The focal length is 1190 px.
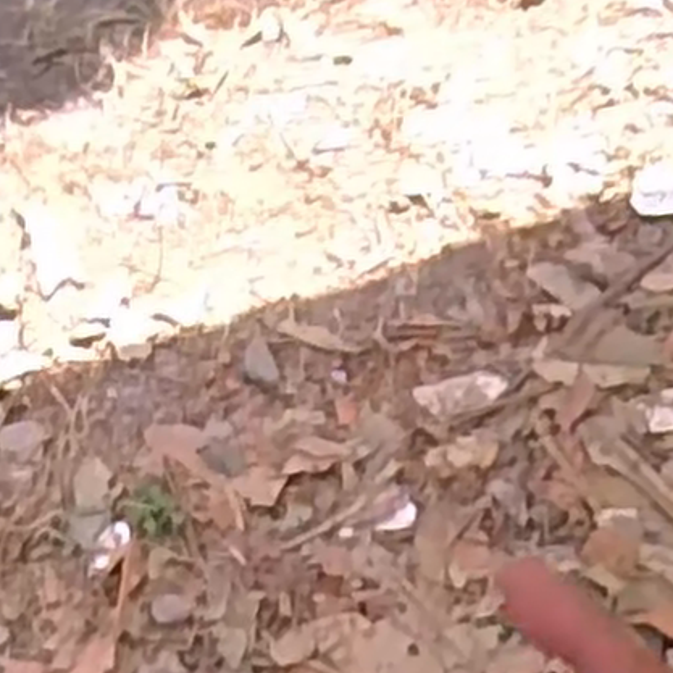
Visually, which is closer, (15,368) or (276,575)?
(276,575)

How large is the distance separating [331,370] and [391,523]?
0.493 ft

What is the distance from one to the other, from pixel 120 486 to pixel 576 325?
41.7 centimetres

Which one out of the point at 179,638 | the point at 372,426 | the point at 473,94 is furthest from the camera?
the point at 473,94

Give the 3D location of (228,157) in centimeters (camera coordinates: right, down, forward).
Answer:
(-11.0, -18.3, 120.0)

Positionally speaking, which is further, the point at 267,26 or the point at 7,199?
the point at 267,26

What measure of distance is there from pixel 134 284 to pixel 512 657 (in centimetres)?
47.0

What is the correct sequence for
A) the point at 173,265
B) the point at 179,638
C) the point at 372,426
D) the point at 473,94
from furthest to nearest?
the point at 473,94, the point at 173,265, the point at 372,426, the point at 179,638

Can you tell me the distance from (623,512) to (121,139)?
24.47 inches

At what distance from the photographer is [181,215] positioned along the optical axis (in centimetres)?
115.0

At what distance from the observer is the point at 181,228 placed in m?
1.140

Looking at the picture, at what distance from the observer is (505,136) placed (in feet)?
3.953

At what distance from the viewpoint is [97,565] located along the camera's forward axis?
0.918 m

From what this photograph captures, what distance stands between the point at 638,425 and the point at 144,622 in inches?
16.91

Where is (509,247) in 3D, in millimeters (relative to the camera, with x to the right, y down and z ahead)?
(160, -83, 1116)

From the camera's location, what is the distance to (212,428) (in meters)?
0.998

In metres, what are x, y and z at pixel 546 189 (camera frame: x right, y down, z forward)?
(0.203, -0.143, 1.163)

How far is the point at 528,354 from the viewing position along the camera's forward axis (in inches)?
40.99

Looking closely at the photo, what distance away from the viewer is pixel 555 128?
1.215 meters

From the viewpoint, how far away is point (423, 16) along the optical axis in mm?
1309

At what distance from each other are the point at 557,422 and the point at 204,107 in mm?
511

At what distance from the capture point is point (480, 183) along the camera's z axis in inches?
45.99

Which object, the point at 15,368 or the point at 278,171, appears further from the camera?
the point at 278,171
